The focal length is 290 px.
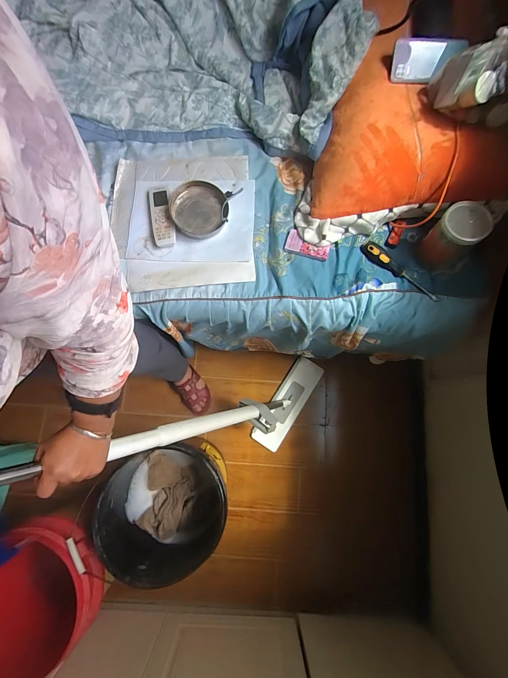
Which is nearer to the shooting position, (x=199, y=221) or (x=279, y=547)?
(x=199, y=221)

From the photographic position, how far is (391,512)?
988mm

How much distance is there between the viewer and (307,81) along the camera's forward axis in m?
0.712

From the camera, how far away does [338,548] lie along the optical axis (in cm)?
100.2

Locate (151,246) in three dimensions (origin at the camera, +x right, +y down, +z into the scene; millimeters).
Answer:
(-245, -222, 704)

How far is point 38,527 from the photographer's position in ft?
2.421

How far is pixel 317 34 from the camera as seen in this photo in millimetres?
656

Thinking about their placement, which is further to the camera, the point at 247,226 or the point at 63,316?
the point at 247,226

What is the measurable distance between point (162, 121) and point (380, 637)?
5.059 ft

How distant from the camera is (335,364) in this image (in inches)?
43.42

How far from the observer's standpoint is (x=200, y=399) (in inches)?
43.48

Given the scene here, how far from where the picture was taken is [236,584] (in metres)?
1.012

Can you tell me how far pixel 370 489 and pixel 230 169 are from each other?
1.095m

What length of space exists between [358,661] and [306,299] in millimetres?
961

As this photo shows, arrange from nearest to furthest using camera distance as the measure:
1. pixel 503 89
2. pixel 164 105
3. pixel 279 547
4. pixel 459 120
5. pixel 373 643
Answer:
pixel 503 89
pixel 459 120
pixel 164 105
pixel 373 643
pixel 279 547

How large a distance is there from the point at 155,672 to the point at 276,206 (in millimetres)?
1324

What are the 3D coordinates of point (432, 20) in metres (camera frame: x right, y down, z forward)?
(0.418, -0.746, 0.690)

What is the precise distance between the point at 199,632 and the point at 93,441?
2.860 ft

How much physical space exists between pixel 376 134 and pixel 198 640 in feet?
4.641

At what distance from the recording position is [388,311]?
2.141 ft

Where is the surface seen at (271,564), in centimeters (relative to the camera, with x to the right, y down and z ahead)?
(5.9, 78.0, 102.0)

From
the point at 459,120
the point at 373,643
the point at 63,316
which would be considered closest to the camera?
the point at 63,316

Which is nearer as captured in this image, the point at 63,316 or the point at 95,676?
the point at 63,316
